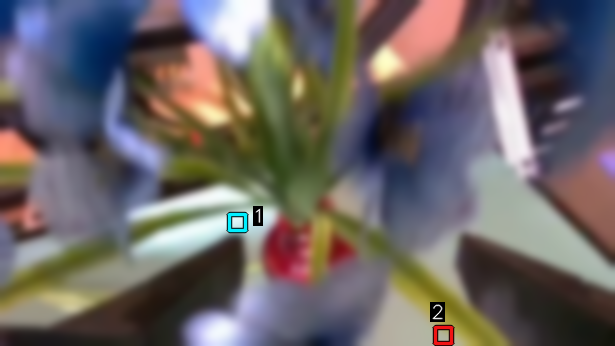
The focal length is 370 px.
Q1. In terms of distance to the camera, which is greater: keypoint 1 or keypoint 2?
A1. Keypoint 1 is further.

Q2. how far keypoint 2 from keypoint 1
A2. I get 18.8 cm.

